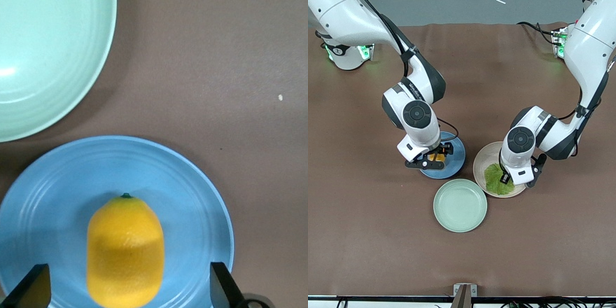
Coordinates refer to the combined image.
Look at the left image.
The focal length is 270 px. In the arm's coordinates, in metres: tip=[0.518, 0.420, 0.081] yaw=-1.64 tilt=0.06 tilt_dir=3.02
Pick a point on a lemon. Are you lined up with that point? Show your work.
Lemon: at (125, 253)
Going straight down, the gripper lands at: (131, 253)
Error right in the image ≈ -0.004 m
Error up in the image ≈ 0.000 m
Image right, in the arm's axes = (cos(yaw), sin(yaw)) = (cos(-1.64), sin(-1.64)) = (-0.069, -0.998)
Image up, in the arm's axes = (-sin(yaw), cos(yaw)) = (0.998, -0.069)
Move = error right × image right + error up × image up = -0.004 × (-0.069, -0.998) + 0.000 × (0.998, -0.069) = (0.000, 0.004) m
New position = tip + move = (0.518, 0.420) + (0.000, 0.004) = (0.518, 0.424) m
Length of the move = √(0.000² + 0.004²) = 0.004 m
Lined up (within 0.02 m)? 0.004 < 0.02, so yes
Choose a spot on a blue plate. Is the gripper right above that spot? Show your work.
Blue plate: at (47, 210)
Going straight down, the gripper lands at: (131, 253)
Error right in the image ≈ -0.072 m
Error up in the image ≈ 0.014 m
Image right, in the arm's axes = (cos(yaw), sin(yaw)) = (cos(-1.64), sin(-1.64)) = (-0.069, -0.998)
Image up, in the arm's axes = (-sin(yaw), cos(yaw)) = (0.998, -0.069)
Move = error right × image right + error up × image up = -0.072 × (-0.069, -0.998) + 0.014 × (0.998, -0.069) = (0.019, 0.071) m
New position = tip + move = (0.518, 0.420) + (0.019, 0.071) = (0.537, 0.491) m
Length of the move = √(0.019² + 0.071²) = 0.073 m
Lined up (within 0.02 m)? 0.073 ≥ 0.02, so no
